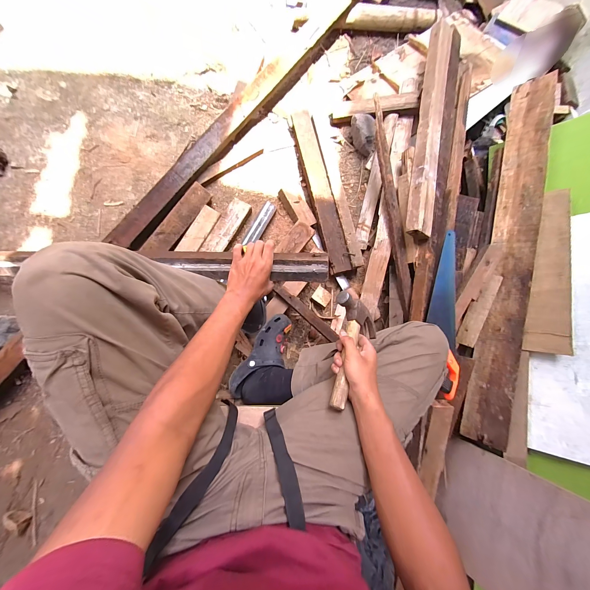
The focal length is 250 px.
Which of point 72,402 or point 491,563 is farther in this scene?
point 491,563

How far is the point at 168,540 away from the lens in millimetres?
302

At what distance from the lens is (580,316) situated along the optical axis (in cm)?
61.6

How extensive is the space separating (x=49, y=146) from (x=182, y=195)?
459 mm

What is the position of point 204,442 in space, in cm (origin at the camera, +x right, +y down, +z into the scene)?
(-13.0, 21.1, 36.1)

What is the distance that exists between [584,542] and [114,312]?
95.5cm

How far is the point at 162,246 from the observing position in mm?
740

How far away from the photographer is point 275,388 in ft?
2.06

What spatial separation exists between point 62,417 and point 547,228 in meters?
1.04

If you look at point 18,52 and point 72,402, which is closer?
point 72,402

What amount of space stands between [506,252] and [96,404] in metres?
0.94

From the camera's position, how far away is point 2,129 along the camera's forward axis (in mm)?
760

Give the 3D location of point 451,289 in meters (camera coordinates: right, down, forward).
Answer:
(0.427, -0.015, 0.686)

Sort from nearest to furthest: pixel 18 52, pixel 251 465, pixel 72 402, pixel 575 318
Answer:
pixel 72 402 < pixel 251 465 < pixel 575 318 < pixel 18 52

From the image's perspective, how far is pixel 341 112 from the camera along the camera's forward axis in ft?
2.89

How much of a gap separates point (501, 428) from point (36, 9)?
1.91 m

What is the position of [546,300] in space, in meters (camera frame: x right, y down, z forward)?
(0.637, 0.013, 0.640)

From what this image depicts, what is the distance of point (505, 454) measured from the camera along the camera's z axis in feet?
2.07

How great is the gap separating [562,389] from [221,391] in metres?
0.86

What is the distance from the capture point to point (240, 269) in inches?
19.03

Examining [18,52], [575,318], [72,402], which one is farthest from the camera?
[18,52]

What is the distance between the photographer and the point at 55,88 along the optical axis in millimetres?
795

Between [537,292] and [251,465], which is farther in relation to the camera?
[537,292]
